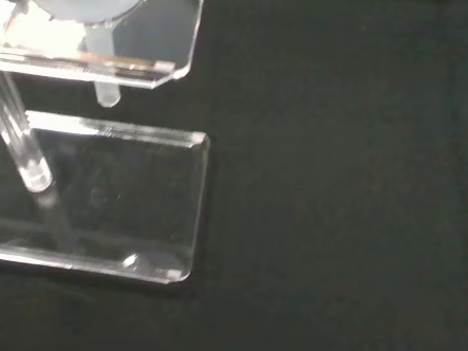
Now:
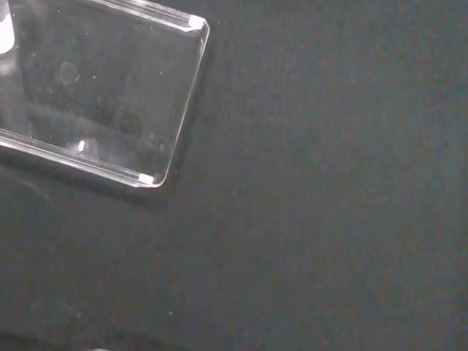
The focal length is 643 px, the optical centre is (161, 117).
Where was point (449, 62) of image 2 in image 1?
[423, 131]
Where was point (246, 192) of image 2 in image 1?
[262, 273]
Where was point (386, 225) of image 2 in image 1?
[392, 282]
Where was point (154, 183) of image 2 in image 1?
[181, 276]
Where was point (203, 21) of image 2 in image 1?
[204, 135]
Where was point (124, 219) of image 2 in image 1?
[160, 312]
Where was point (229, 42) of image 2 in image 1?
[228, 148]
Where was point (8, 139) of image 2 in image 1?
[56, 259]
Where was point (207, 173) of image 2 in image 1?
[226, 261]
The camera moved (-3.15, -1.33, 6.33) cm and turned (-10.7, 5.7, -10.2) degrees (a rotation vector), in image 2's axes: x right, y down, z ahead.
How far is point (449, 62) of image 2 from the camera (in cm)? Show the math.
Match in image 1: (423, 131)
Lens distortion: small
Without the rotation = (423, 131) rotated by (10.7, -5.7, 10.2) degrees = (357, 52)
Shift in x = 357 − 449 = -92 px
Pixels from centre = 357 − 161 = 196 px
Depth = (focal length × move right − pixels from centre × move ahead) / shift = (643 × (-3.15) − 196 × 6.33) / (-92) = (-2025.45 − 1240.68) / (-92) = -3266.13 / (-92) = 35.5 cm
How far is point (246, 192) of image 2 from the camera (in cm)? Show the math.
Match in image 1: (262, 273)
Lens distortion: small
Without the rotation = (262, 273) rotated by (10.7, -5.7, 10.2) degrees = (178, 159)
Shift in x = 178 − 246 = -68 px
Pixels from centre = 178 − 161 = 17 px
Depth = (focal length × move right − pixels from centre × move ahead) / shift = (643 × (-3.15) − 17 × 6.33) / (-68) = (-2025.45 − 107.61) / (-68) = -2133.06 / (-68) = 31.4 cm
